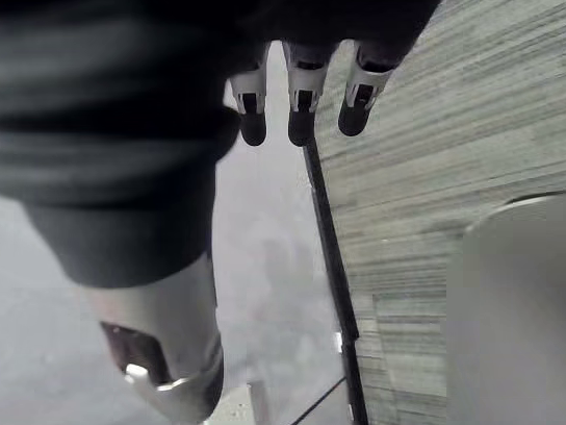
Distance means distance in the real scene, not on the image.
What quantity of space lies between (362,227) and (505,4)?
48.7 centimetres

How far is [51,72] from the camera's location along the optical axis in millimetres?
38

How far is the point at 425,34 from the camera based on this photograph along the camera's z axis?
0.65 meters

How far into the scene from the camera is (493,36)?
0.58 meters

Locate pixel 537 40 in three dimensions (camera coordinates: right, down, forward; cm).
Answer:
(43.0, -29.1, 54.2)

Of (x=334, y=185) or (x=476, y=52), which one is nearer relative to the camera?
(x=476, y=52)

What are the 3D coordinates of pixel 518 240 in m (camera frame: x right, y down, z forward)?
(0.133, 0.016, 0.182)

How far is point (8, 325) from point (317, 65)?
0.37m

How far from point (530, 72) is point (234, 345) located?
0.68 m

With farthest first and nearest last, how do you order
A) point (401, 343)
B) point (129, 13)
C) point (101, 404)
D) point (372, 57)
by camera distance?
point (401, 343), point (101, 404), point (372, 57), point (129, 13)

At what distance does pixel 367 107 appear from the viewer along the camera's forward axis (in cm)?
14.0

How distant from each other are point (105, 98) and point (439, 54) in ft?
2.44

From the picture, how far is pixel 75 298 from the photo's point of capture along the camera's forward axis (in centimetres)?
33.9

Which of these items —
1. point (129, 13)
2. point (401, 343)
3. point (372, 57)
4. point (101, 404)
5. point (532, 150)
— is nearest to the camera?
point (129, 13)

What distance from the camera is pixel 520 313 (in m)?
0.16

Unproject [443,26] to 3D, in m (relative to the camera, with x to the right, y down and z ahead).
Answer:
(0.315, -0.366, 0.631)

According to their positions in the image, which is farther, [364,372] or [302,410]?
[364,372]

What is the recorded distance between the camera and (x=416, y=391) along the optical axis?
674mm

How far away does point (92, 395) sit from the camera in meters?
0.33

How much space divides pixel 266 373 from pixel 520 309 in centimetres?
46.7

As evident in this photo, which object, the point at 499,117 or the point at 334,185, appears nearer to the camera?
the point at 499,117

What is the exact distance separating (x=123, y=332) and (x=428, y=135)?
27.42 inches

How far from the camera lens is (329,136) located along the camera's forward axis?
2.600 feet
